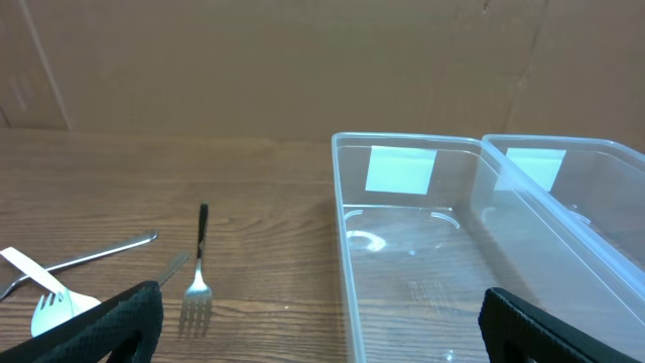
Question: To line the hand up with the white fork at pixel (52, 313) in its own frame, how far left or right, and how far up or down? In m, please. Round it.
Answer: Left by 0.21 metres; down by 0.13 metres

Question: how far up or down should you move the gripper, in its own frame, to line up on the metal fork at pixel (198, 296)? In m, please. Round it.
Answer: Down by 0.15 metres

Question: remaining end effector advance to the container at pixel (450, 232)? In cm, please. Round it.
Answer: 26 centimetres

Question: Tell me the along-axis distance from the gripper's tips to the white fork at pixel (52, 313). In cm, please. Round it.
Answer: 11 centimetres

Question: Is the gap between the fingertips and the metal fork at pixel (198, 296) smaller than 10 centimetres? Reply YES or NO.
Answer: NO

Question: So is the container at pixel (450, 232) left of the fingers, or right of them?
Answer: Right

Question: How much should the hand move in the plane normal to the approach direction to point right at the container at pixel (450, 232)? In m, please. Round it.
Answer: Right by 0.15 metres; down by 0.16 metres

